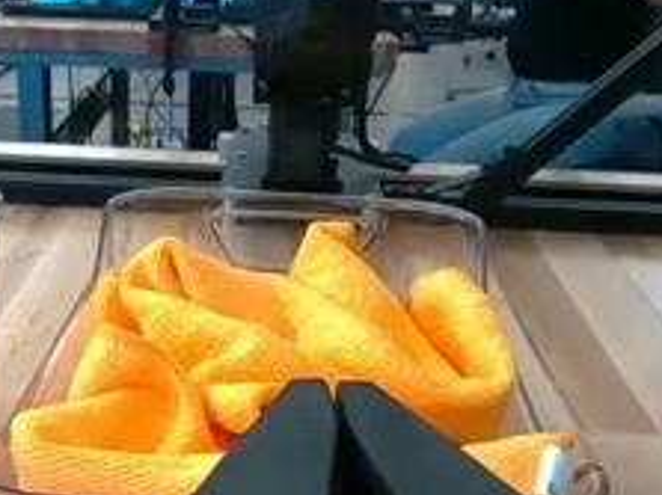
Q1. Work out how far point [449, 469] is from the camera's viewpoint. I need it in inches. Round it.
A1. 3 in

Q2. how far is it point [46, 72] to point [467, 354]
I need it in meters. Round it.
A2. 1.64 m

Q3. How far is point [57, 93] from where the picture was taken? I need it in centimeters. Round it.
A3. 206 cm

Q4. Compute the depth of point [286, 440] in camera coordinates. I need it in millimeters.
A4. 87 mm

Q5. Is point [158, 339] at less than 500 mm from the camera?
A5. yes

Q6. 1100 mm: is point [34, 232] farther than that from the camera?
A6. no

